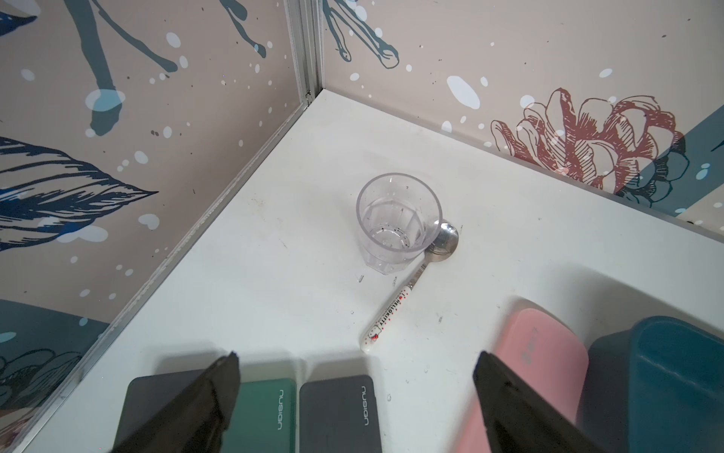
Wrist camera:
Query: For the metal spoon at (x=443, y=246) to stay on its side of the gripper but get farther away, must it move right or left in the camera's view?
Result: right
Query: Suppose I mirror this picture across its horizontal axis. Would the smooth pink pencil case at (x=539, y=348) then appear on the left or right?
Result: right
